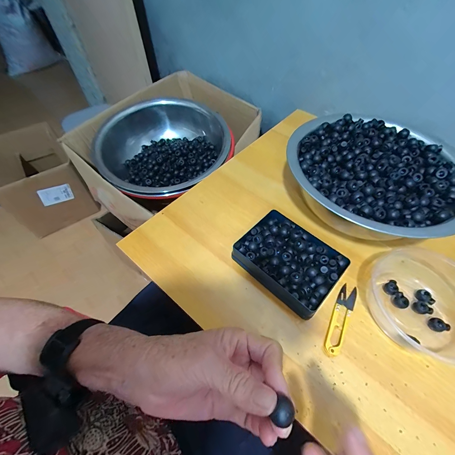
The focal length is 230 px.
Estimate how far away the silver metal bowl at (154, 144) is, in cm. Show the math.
Endpoints: (91, 149), (234, 149)
Real size ≈ 37.9 cm
Size in the image = 234 - 91 = 143 px
Distance from the camera = focal length · real size / size in the image = 230 · 37.9 / 143 = 61.0 cm
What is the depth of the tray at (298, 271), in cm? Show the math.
Endpoints: (245, 233), (329, 293)
Real size ≈ 15.8 cm
Size in the image = √((329 - 245)² + (293 - 233)²) = 103 px
Distance from the camera = focal length · real size / size in the image = 230 · 15.8 / 103 = 35.3 cm
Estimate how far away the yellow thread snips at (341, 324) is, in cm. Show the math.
Endpoints: (354, 287), (331, 356)
Real size ≈ 10.1 cm
Size in the image = √((354 - 331)² + (356 - 287)²) = 73 px
Distance from the camera = focal length · real size / size in the image = 230 · 10.1 / 73 = 31.8 cm
